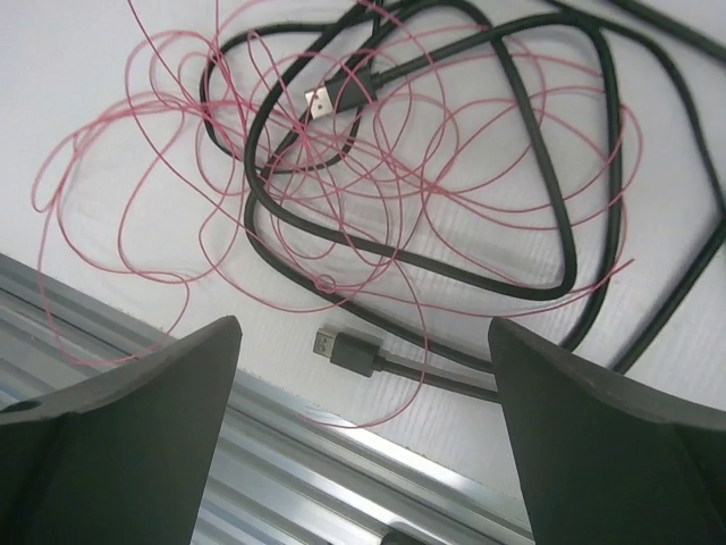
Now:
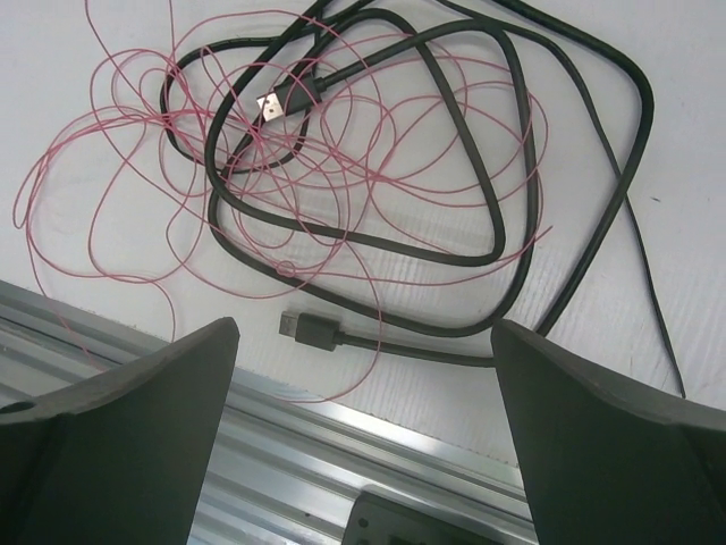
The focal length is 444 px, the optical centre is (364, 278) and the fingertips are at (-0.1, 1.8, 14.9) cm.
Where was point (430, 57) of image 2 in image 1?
[505, 54]
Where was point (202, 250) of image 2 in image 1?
[236, 254]
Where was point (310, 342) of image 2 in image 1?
[346, 364]
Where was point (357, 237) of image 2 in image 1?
[406, 257]
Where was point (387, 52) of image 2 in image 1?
[456, 47]
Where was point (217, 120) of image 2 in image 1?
[260, 115]
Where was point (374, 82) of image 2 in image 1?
[439, 80]
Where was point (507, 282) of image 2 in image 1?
[573, 320]
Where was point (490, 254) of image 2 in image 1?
[557, 288]
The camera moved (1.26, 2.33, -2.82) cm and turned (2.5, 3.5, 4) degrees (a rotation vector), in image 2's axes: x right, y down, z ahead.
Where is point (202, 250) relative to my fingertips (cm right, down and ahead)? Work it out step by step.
In image 1: (236, 254)
Lens distortion: small
Without the rotation = (236, 254) rotated by (-2.5, -3.5, -4) degrees = (205, 283)
Parallax in y = 283 - 250 = 33 px
Pixels from centre = 283 - 278 = 5 px
Depth = (focal length × move down - pixels from centre × move ahead) / parallax = (444 × 2.33 - 5 × (-2.82)) / 33 = (1034.52 - (-14.1)) / 33 = 1048.62 / 33 = 31.8 cm
Right of the camera = (x - centre x) × depth / focal length = (202 - 364) × 31.8 / 444 = -11.6 cm
Down from the camera = (y - centre y) × depth / focal length = (250 - 278) × 31.8 / 444 = -2.0 cm
From the fingertips = (right, down, depth) - fingertips = (-11.6, -2.0, 31.8) - (-0.1, 1.8, 14.9) = (-11.5, -3.8, 16.9) cm
If I closed now, would that point be between the fingertips? no
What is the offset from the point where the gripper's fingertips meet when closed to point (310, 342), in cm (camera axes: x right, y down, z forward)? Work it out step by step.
In image 1: (346, 364)
Lens distortion: small
Without the rotation = (346, 364) rotated by (-2.5, -3.5, -4) degrees = (325, 387)
Parallax in y = 387 - 342 = 45 px
Pixels from centre = 387 - 278 = 109 px
Depth = (focal length × move down - pixels from centre × move ahead) / parallax = (444 × 2.33 - 109 × (-2.82)) / 45 = (1034.52 - (-307.38)) / 45 = 1341.9 / 45 = 29.8 cm
Right of the camera = (x - centre x) × depth / focal length = (310 - 364) × 29.8 / 444 = -3.6 cm
Down from the camera = (y - centre y) × depth / focal length = (342 - 278) × 29.8 / 444 = 4.3 cm
From the fingertips = (right, down, depth) - fingertips = (-3.6, 4.3, 29.8) - (-0.1, 1.8, 14.9) = (-3.5, 2.5, 14.9) cm
If I closed now, would that point be between the fingertips? no
